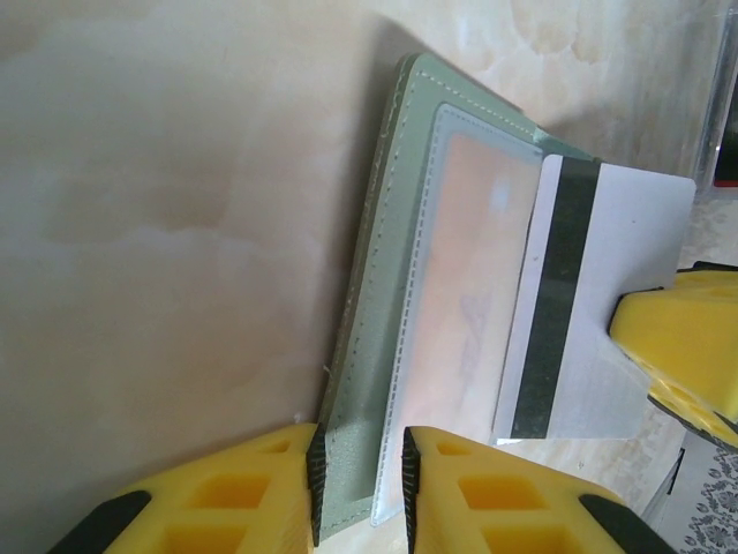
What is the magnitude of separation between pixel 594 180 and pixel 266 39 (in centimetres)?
10.2

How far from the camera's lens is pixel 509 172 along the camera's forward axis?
11.5 centimetres

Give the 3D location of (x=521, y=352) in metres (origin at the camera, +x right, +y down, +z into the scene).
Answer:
(0.048, 0.022, 0.136)

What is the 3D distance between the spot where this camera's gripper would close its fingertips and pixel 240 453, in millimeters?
29

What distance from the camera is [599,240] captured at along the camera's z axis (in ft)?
0.442

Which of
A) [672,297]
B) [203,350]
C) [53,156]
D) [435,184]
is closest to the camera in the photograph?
[53,156]

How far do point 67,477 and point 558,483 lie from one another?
7.1 centimetres

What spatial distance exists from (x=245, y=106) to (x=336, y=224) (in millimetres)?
27

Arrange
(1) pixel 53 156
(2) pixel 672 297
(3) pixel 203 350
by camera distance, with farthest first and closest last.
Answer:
(2) pixel 672 297 → (3) pixel 203 350 → (1) pixel 53 156

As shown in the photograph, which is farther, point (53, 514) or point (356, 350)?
point (356, 350)

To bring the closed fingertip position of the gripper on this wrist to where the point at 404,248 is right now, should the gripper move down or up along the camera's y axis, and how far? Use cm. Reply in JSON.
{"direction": "up", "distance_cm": 4.1}

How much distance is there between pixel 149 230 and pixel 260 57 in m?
0.031

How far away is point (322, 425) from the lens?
88 mm

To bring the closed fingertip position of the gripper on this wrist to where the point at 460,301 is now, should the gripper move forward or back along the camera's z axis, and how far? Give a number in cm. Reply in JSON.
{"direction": "forward", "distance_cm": 2.0}

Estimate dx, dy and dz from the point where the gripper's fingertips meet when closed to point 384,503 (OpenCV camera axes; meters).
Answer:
(0.005, 0.021, 0.019)

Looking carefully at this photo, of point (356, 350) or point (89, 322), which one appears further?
point (356, 350)

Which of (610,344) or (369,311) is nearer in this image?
(369,311)

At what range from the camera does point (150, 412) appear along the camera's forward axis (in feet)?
0.232

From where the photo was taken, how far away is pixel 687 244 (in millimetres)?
314

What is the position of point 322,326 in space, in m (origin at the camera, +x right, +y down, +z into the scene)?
(-0.008, 0.009, 0.092)

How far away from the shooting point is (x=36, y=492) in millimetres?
62

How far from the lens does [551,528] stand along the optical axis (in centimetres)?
5.6

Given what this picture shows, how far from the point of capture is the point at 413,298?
0.330 feet

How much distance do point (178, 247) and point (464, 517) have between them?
54mm

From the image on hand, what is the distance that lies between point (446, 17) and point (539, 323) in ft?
0.285

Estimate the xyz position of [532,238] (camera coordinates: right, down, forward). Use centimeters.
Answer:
(4.9, -1.2, 12.9)

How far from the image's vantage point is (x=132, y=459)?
71 mm
